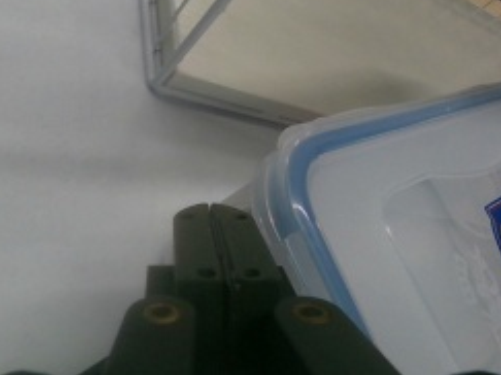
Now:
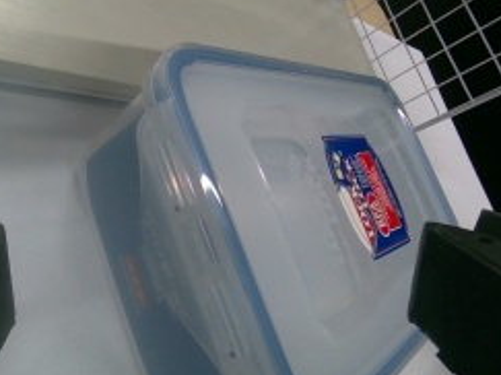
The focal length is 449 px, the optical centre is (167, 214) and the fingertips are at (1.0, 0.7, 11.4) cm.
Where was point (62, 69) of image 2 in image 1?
[280, 100]
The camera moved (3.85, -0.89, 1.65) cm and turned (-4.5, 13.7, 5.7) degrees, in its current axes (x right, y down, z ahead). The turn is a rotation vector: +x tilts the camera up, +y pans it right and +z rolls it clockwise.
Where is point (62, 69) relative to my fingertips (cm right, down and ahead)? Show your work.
Match in image 1: (280, 100)
Lens distortion: small
Corrected for the turn = (280, 100) rotated by (4.5, -13.7, -5.7) degrees = (158, 60)
Disparity in x = 158 - 62 = 96 px
Pixels from centre = 158 - 167 = -9 px
Depth = (focal length * move right - pixels from centre * move ahead) / disparity = (449 * 3.85 - (-9) * 1.65) / 96 = (1728.65 - (-14.85)) / 96 = 1743.5 / 96 = 18.2 cm
Right of the camera = (x - centre x) * depth / focal length = (62 - 167) * 18.2 / 449 = -4.3 cm
Down from the camera = (y - centre y) * depth / focal length = (69 - 214) * 18.2 / 449 = -5.9 cm
Offset = (right, down, depth) - fingertips = (-4.3, -5.9, 18.2) - (1.0, 0.7, 11.4) = (-5.3, -6.6, 6.8) cm
Between the fingers? no
